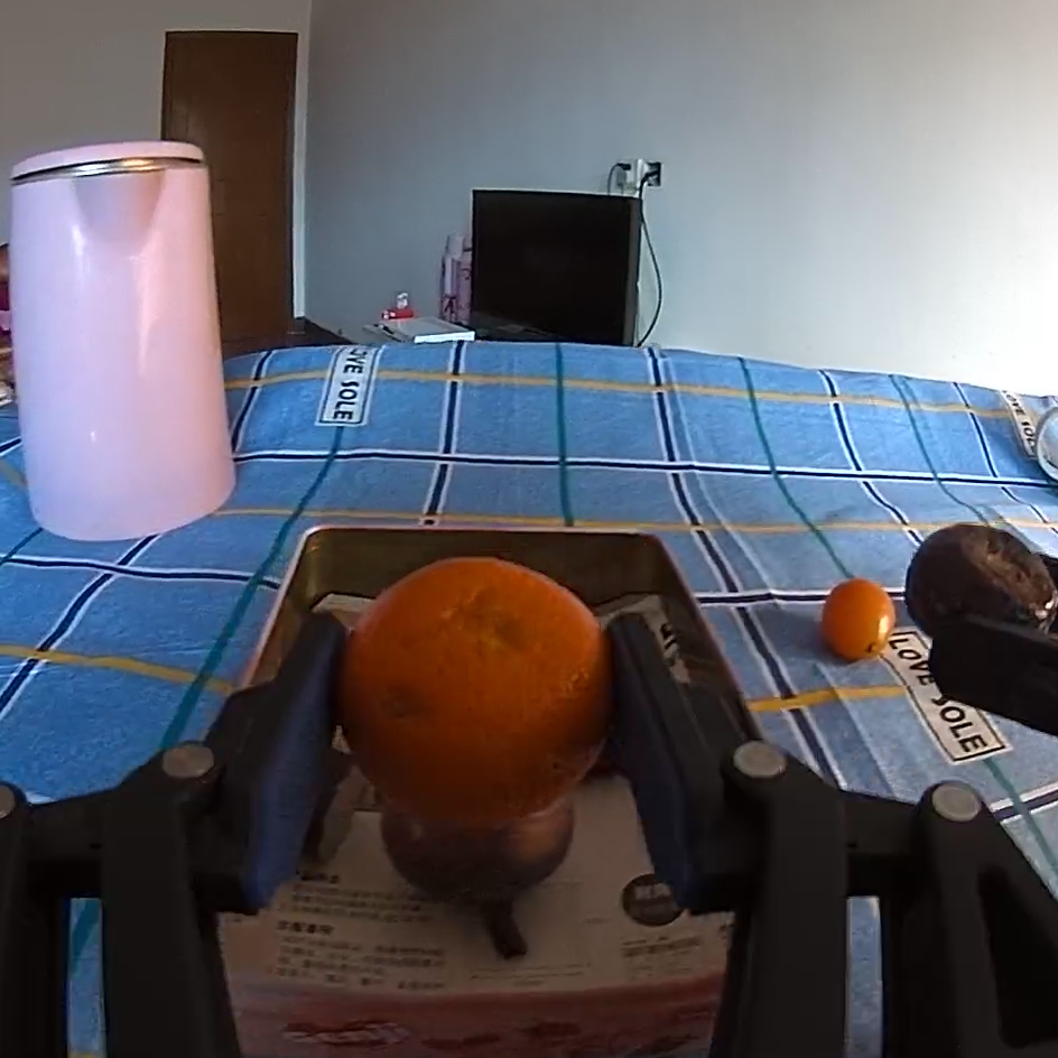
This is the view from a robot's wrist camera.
- need width of the round orange @ (478, 668)
Reply in plain English.
- Best guess: 1.7 inches.
- How far from the round orange @ (478, 668) is the pink kettle @ (110, 243)? Reply in plain English.
- The distance is about 12.1 inches.
